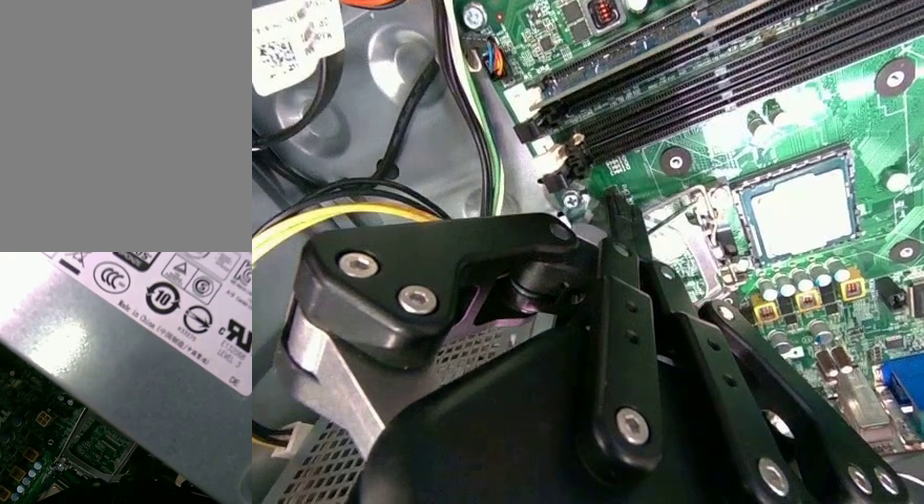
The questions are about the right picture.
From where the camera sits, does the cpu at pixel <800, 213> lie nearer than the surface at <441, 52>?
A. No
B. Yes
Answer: A
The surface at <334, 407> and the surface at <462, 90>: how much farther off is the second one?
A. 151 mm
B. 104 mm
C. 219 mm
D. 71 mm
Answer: D
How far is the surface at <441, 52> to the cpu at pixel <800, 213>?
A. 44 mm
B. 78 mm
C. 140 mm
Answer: C
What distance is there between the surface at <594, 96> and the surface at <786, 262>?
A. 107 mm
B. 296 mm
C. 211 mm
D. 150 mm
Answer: A
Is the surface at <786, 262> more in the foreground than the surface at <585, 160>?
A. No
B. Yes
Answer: A
